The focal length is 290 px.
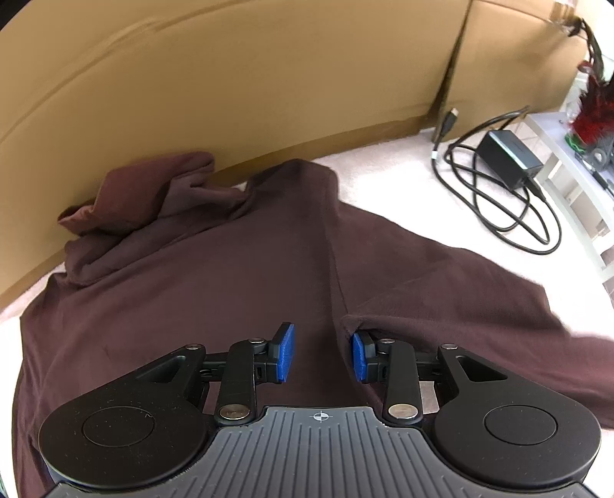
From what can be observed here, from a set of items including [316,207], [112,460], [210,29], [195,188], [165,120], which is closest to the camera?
[112,460]

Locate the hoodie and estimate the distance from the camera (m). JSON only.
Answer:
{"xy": [230, 268], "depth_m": 0.205}

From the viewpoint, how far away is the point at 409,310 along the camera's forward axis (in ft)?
0.529

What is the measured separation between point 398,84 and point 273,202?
0.144 m

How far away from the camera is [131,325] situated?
188 mm

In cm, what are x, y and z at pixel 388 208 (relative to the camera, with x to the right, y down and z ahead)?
(5.8, -4.4, 23.1)

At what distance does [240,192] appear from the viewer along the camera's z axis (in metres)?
0.220

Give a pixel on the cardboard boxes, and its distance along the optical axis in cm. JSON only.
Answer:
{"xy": [230, 77], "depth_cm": 14.5}

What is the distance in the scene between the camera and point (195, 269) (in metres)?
0.204

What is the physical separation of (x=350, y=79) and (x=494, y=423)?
0.217 metres

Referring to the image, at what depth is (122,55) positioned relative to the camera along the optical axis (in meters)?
0.095

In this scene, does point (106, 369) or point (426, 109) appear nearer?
point (106, 369)

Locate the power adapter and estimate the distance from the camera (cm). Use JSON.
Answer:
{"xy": [512, 153], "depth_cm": 20.2}

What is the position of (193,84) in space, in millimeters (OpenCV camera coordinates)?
(-74, -107, 137)

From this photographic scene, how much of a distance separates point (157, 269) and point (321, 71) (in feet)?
0.613

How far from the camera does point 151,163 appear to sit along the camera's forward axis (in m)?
0.171

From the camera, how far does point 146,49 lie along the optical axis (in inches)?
3.95

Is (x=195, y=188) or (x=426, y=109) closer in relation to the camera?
(x=195, y=188)

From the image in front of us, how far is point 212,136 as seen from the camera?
0.185m

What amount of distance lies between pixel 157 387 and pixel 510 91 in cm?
38.3
